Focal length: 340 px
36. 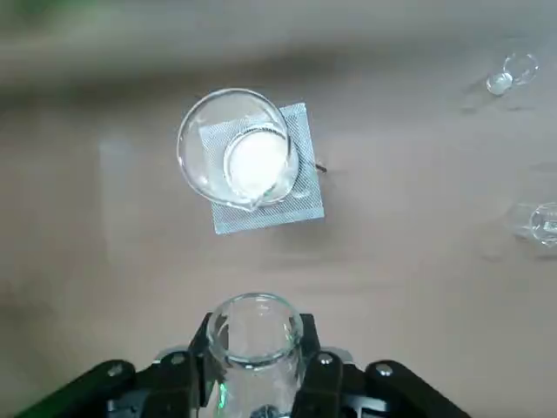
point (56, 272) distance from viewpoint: 56.9cm
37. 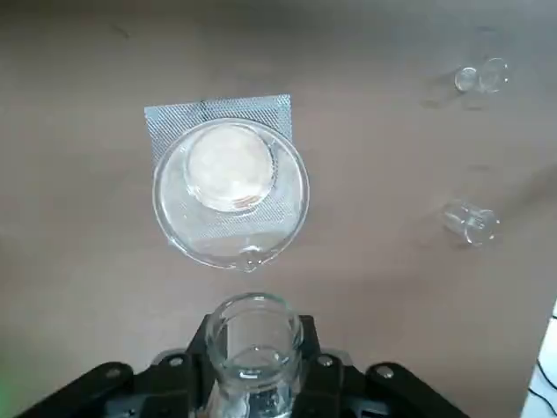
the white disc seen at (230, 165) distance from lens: 30.6cm
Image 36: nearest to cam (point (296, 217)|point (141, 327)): point (296, 217)
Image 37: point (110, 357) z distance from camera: 49.8cm
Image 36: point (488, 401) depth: 47.4cm
